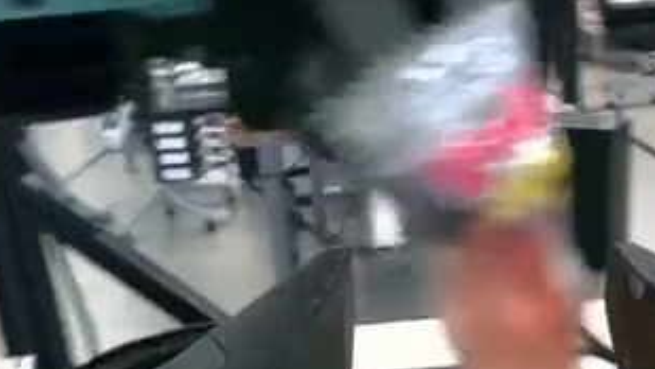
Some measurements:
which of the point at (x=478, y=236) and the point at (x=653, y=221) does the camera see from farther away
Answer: the point at (x=653, y=221)
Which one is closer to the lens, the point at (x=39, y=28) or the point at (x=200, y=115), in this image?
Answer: the point at (x=39, y=28)
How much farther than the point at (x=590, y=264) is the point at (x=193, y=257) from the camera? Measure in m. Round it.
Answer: ~0.5m
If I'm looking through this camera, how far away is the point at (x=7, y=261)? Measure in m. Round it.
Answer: ~0.5m
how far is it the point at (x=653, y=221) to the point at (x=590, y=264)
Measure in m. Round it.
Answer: ~0.6m
